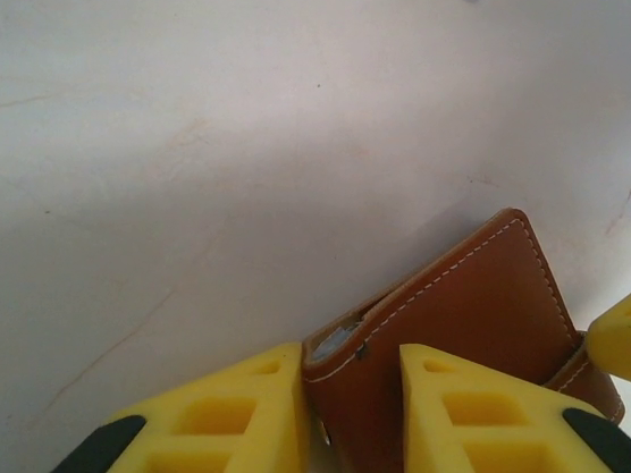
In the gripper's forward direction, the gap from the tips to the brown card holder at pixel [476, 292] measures 0.018 m.
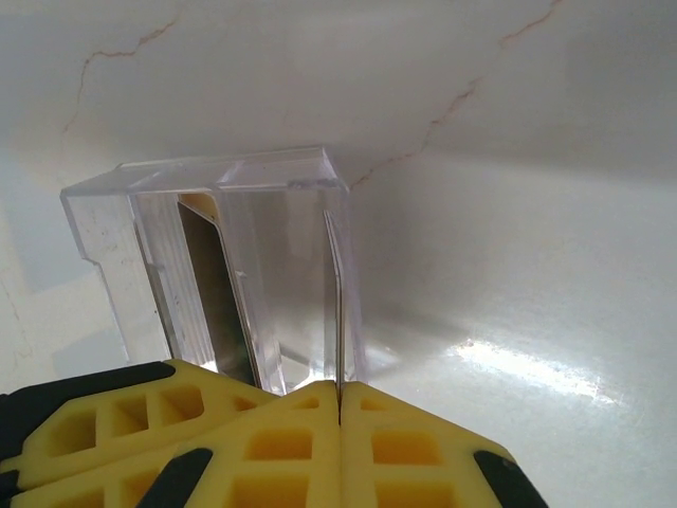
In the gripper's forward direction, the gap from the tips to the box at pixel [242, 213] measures 0.085 m.
